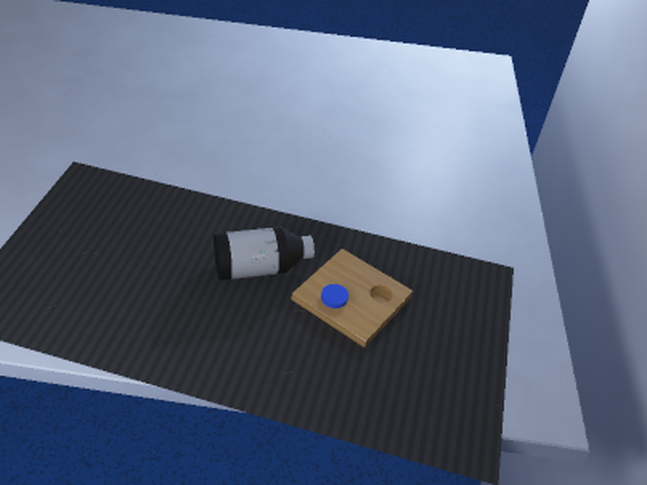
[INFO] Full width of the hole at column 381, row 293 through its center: 3 cm
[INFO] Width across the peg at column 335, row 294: 3 cm
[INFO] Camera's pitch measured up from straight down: 46 degrees
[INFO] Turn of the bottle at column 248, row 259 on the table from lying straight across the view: 14 degrees
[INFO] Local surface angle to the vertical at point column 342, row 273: 90 degrees
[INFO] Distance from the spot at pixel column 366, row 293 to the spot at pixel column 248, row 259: 16 cm
